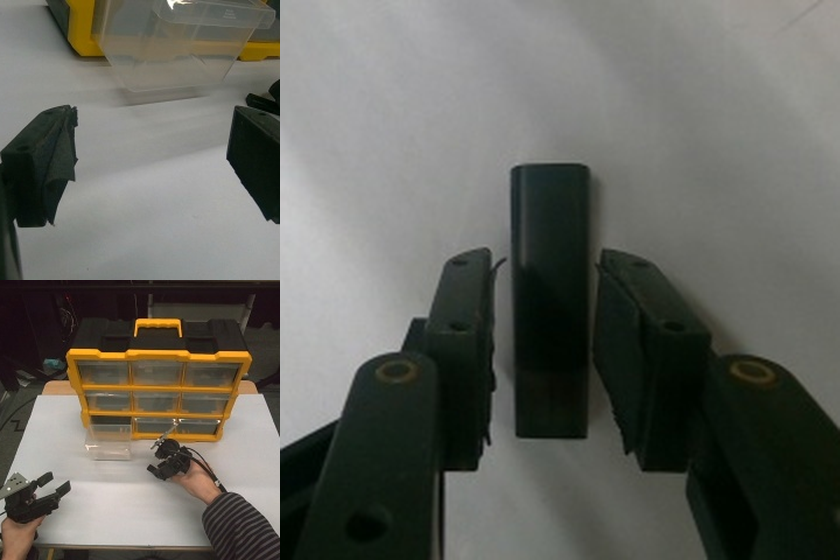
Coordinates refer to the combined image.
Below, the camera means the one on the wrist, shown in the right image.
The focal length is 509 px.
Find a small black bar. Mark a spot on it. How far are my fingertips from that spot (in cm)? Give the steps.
Where the fingertips would meet: at (545, 309), depth ≈ 11.2 cm
Small black bar: at (548, 299), depth ≈ 11.1 cm
Forward = object depth - fingertip depth = 11.1 - 11.2 = -0.1 cm
Right of the fingertips ≈ 0.1 cm
Down from the fingertips ≈ -0.2 cm
Distance = sqrt(forward^2 + right^2 + down^2) = sqrt((-0.1)^2 + 0.1^2 + (-0.2)^2) = 0.2 cm
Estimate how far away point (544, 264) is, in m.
0.111
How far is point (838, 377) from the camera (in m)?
0.114
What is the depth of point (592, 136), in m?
0.125
